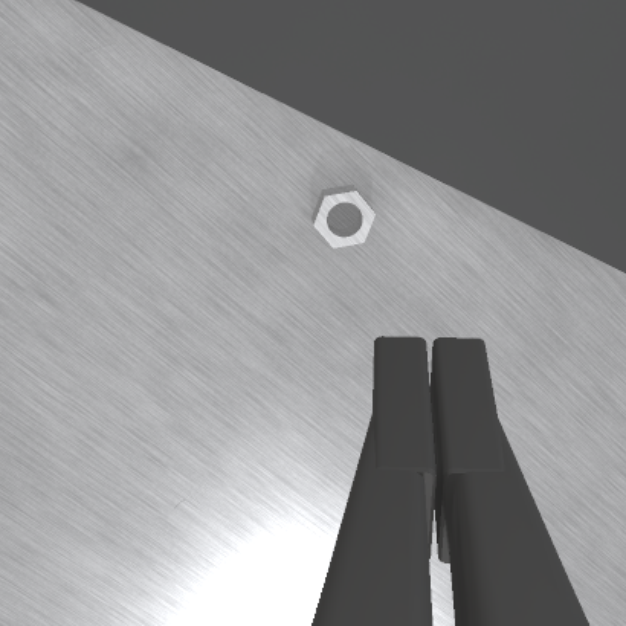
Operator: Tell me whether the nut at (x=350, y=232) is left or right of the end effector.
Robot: left
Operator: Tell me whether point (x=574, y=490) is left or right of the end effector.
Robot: right
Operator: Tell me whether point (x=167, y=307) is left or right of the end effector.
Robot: left
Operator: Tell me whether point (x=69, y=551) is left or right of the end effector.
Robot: left
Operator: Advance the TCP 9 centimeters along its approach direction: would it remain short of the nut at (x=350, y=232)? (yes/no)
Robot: No.
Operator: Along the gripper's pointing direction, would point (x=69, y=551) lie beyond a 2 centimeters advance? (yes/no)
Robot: Yes.
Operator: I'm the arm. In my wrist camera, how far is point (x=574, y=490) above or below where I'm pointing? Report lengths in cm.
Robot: 8.3 down
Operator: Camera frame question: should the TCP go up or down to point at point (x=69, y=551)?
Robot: down
